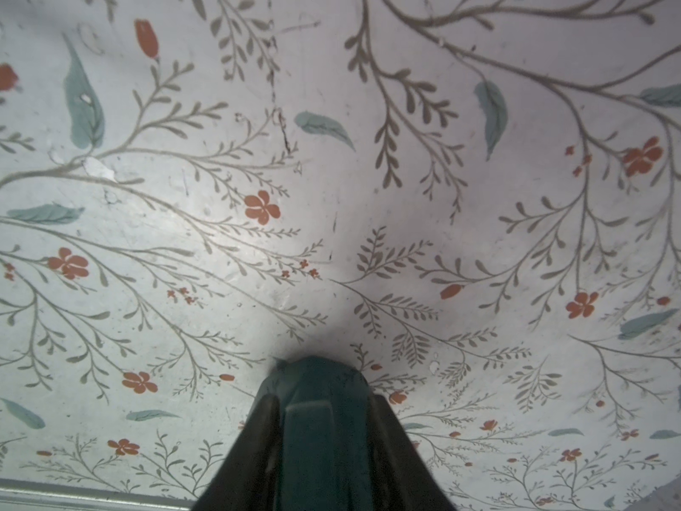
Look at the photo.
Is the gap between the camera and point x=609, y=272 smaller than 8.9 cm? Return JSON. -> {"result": false}
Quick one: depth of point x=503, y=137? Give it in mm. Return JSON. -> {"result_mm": 117}
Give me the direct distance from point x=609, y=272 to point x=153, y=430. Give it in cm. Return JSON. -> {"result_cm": 27.7}
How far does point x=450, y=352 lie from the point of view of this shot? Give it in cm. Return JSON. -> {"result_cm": 17.4}
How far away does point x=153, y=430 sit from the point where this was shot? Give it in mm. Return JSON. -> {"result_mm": 176}
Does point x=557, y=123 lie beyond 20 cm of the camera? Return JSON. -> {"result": false}
